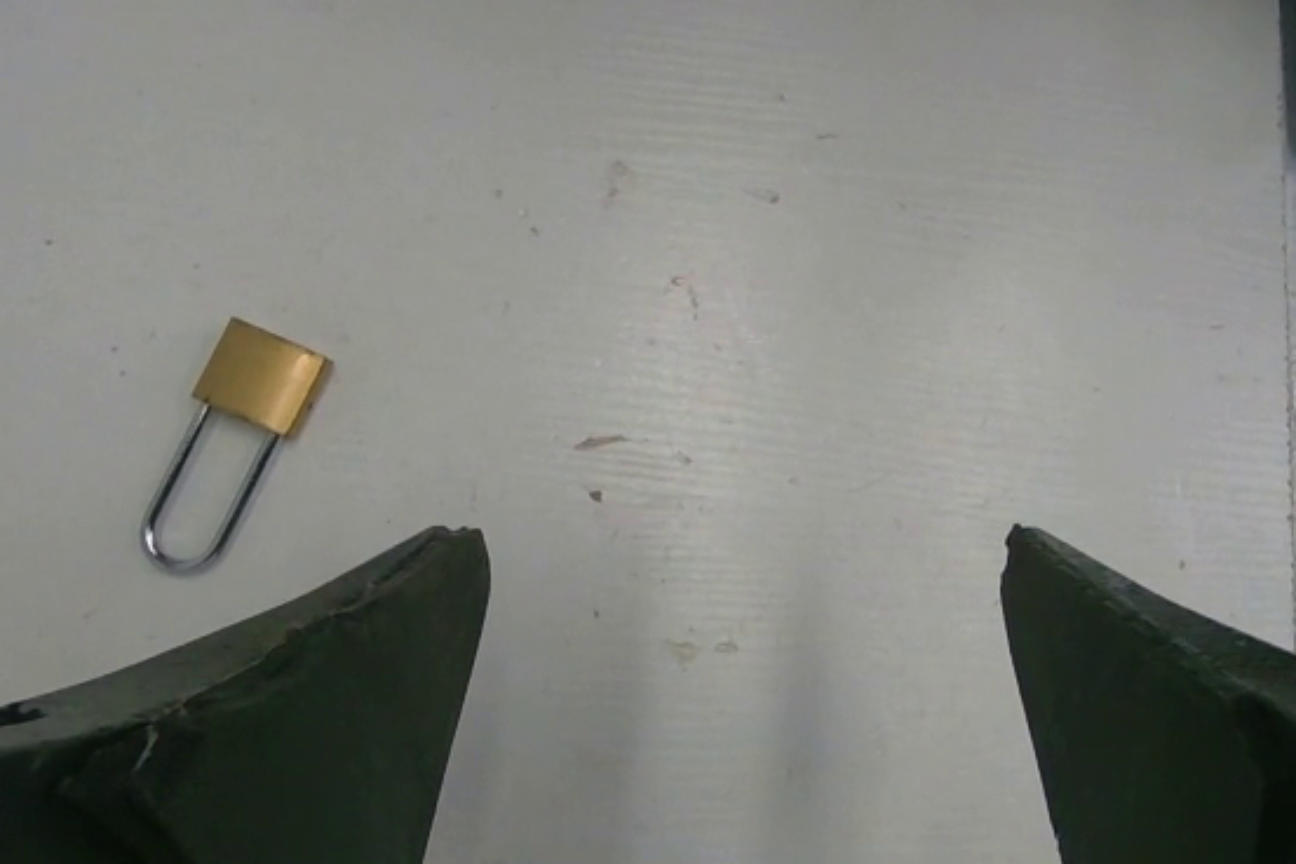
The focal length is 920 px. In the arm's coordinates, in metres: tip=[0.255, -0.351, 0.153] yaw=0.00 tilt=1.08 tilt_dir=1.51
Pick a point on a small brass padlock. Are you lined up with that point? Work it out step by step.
Small brass padlock: pixel (259, 376)
Spot straight below the gripper: (692, 584)
Error right in the picture: about -0.126 m
Error up in the picture: about 0.056 m
Picture right, in the arm's axes = (cos(yaw), sin(yaw)) = (cos(0.00), sin(0.00)) = (1.000, 0.000)
Picture up, in the arm's axes = (-sin(yaw), cos(yaw)) = (0.000, 1.000)
Move = error right * picture right + error up * picture up = -0.126 * (1.000, 0.000) + 0.056 * (0.000, 1.000) = (-0.126, 0.056) m
Goal = tip + move = (0.255, -0.351) + (-0.126, 0.056) = (0.129, -0.295) m
Length of the move = sqrt((-0.126)^2 + 0.056^2) = 0.138 m
Lined up (within 0.02 m)? 0.138 >= 0.02, so no
